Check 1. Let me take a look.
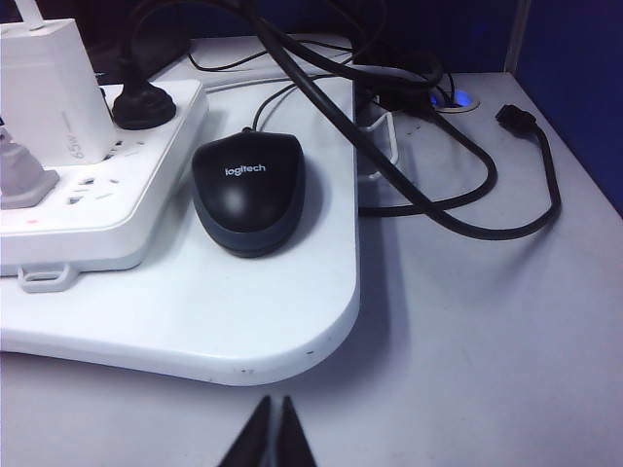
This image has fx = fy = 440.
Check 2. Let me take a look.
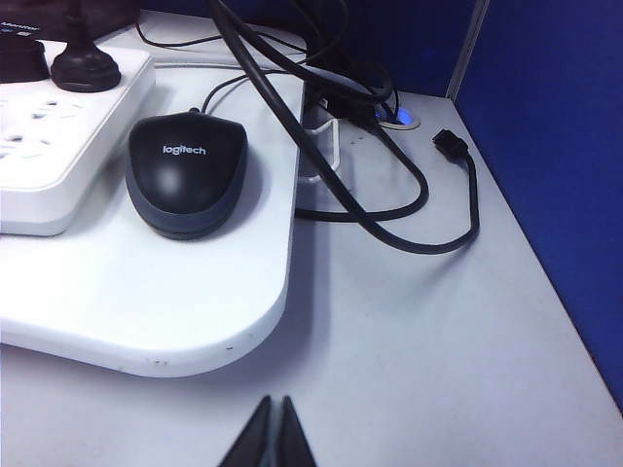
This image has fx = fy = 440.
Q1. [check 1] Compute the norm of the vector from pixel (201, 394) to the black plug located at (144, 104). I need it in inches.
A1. 6.8 inches

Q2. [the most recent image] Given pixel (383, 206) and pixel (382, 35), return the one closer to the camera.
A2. pixel (383, 206)

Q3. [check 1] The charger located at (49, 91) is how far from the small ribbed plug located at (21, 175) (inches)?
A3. 1.7 inches

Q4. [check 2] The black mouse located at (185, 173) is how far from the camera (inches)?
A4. 8.2 inches

